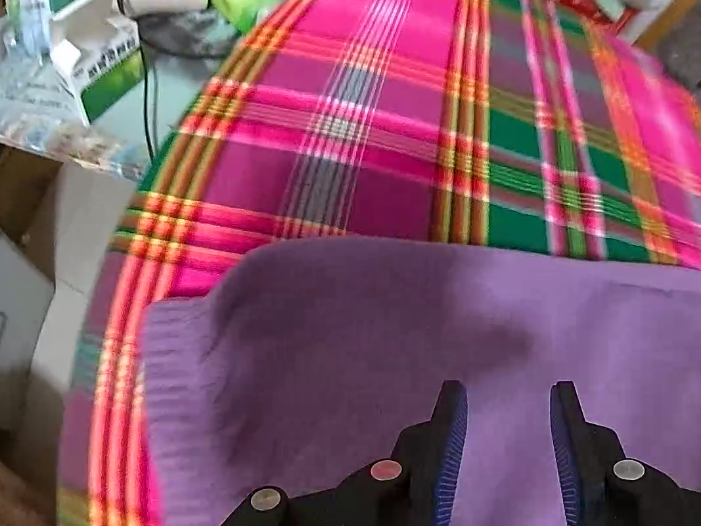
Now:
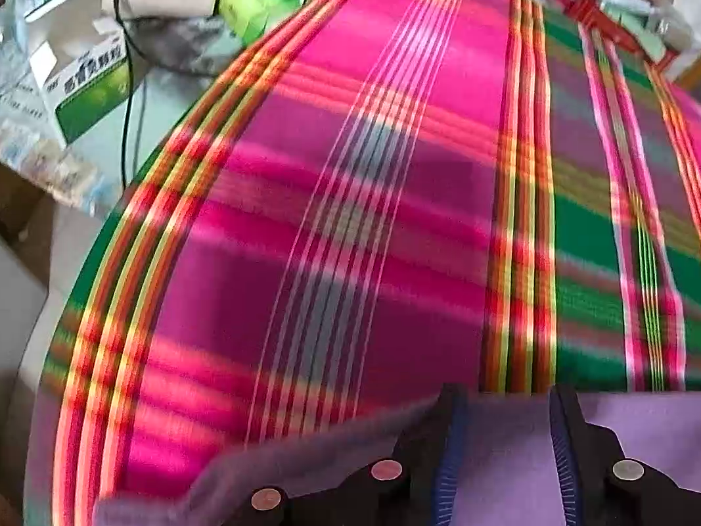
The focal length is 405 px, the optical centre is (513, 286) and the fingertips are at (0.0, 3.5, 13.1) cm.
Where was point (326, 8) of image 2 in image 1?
out of view
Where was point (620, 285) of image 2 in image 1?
[541, 168]
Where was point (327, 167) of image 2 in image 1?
[322, 96]
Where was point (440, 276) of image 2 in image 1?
[404, 157]
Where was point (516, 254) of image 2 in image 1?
[457, 146]
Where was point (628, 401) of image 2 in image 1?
[553, 266]
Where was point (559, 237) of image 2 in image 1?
[492, 136]
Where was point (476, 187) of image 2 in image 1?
[430, 105]
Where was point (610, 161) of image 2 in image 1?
[539, 86]
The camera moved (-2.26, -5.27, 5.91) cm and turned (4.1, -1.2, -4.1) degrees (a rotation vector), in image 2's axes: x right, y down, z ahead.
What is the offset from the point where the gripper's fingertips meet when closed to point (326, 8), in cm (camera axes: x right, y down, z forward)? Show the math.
In image 1: out of view, so can't triangulate
Estimated depth ≈ 17.8 cm
Right of the camera ≈ -11.0 cm
Down from the camera ≈ -16.3 cm
Offset = (right, down, depth) - fingertips = (-11.0, -16.3, 17.8) - (0.0, 3.5, 13.1) = (-11.0, -19.8, 4.7) cm
Would the fingertips close on that exact spot? no
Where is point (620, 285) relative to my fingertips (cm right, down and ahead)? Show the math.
In image 1: (541, 168)
Lens distortion: small
Corrected for the turn = (541, 168) rotated by (-4.1, 1.2, 4.1) degrees = (556, 201)
Shift in y = 201 - 285 = -84 px
Pixels from centre = 201 - 286 = -85 px
Depth = (focal length · move down - pixels from centre · move ahead) / shift = (405 · (-5.27) - (-85) · 5.91) / (-84) = (-2134.35 - (-502.35)) / (-84) = -1632 / (-84) = 19.4 cm
Right of the camera ≈ 5.3 cm
Down from the camera ≈ 0.0 cm
Offset = (right, down, depth) - fingertips = (5.3, 0.0, 19.4) - (0.0, 3.5, 13.1) = (5.3, -3.5, 6.3) cm
Would the fingertips close on that exact spot? no
